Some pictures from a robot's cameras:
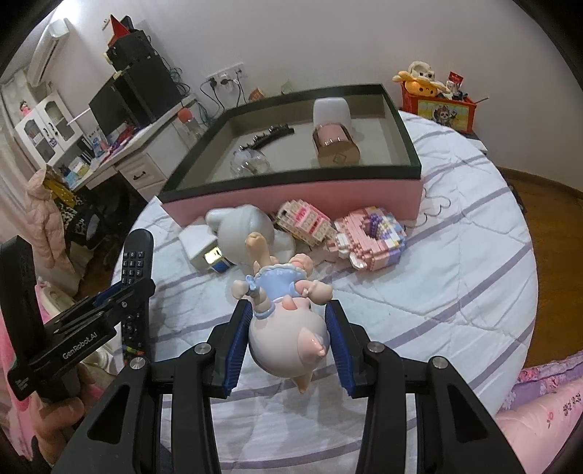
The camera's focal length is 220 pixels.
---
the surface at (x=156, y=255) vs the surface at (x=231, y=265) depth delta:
0.043 m.
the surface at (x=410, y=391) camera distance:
0.062 m.
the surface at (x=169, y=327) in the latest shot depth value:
0.192 m.
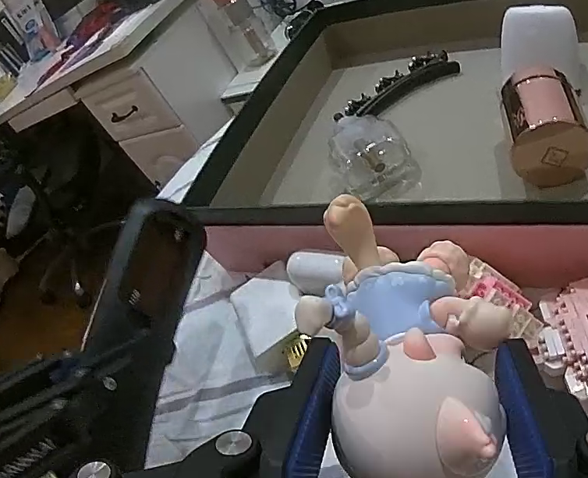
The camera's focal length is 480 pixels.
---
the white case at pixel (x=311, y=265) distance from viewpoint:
0.237 m.
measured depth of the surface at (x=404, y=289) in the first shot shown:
0.151 m.
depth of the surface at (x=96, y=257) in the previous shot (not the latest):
1.732 m.
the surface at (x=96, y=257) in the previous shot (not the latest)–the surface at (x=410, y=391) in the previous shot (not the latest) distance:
2.648 m.
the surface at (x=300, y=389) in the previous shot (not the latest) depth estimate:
0.105 m.
